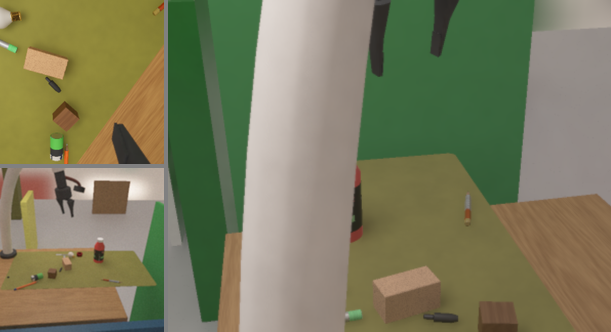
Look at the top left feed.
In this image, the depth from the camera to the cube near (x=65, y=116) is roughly 35cm.
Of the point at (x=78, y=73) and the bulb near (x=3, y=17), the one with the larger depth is the point at (x=78, y=73).
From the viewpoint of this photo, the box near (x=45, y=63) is 33cm away.
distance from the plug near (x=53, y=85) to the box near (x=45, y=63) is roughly 5cm
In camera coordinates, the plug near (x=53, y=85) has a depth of 36cm.
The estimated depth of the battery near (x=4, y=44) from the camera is 33cm.
